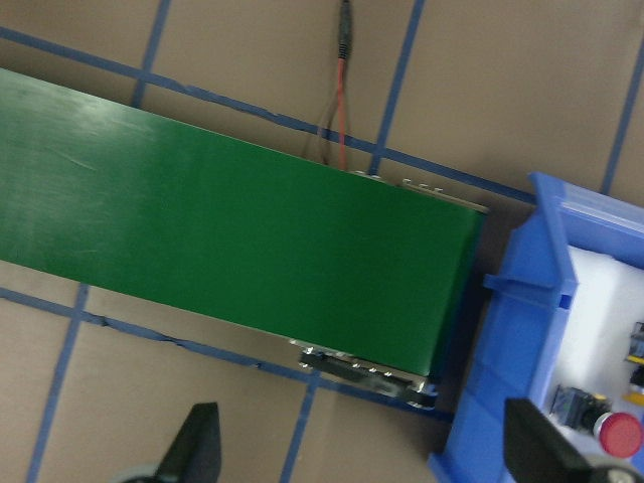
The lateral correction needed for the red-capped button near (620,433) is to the right.
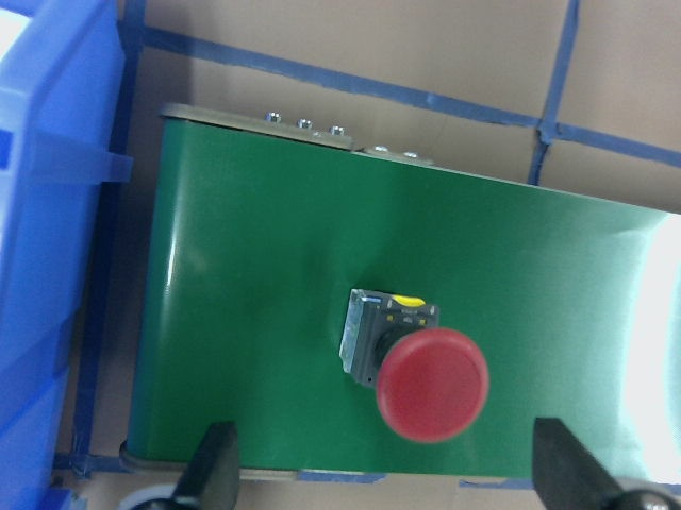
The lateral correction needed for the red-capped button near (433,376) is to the right.
